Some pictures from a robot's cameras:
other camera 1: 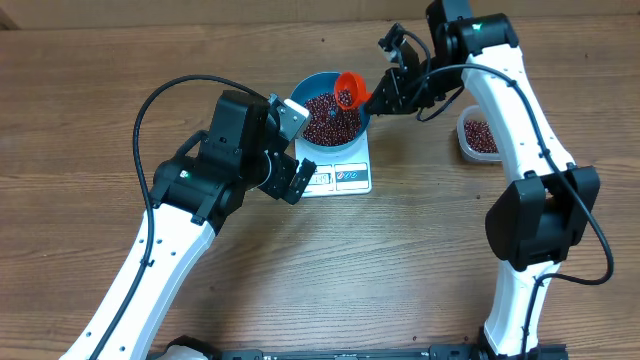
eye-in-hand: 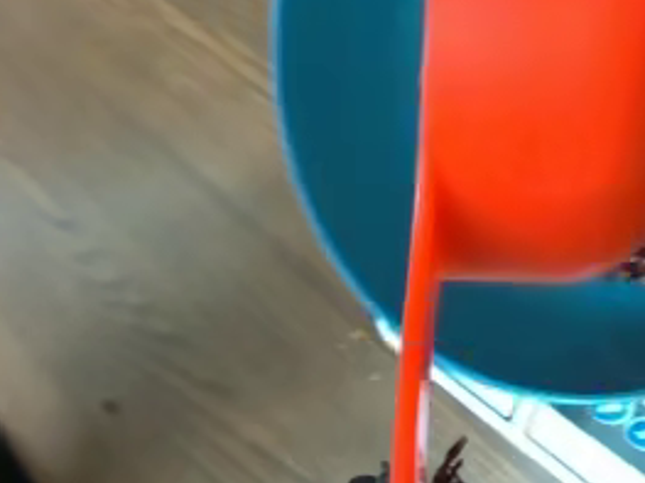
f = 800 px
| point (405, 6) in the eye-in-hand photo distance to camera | 24.2 centimetres |
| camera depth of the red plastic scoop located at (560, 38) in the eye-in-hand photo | 8.3 centimetres |
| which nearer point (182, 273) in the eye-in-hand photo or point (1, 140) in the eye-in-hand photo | point (182, 273) in the eye-in-hand photo |
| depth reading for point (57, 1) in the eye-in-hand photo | 52.0 centimetres |
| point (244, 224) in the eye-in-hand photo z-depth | 40.6 centimetres |
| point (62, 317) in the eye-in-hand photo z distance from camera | 54.9 centimetres |
